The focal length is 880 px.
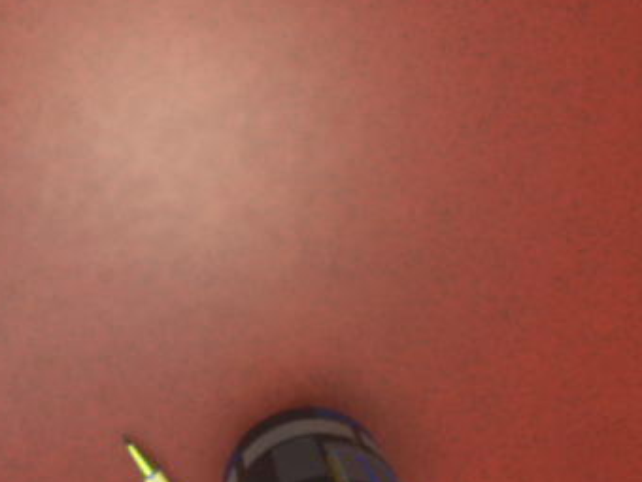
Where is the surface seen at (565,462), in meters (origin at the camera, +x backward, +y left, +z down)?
(-0.411, -0.114, 0.103)

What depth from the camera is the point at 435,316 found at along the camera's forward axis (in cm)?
39.1

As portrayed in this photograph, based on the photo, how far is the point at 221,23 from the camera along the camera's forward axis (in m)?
0.359

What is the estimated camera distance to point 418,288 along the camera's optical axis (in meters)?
0.388

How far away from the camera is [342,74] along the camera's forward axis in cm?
37.0

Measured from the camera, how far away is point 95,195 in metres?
0.360

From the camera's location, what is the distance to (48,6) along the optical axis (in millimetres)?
347

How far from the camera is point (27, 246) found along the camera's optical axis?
359mm

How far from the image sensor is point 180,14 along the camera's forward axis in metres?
0.356

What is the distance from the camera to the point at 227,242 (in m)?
0.372

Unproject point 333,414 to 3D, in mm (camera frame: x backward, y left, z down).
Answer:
(-377, -5, 75)
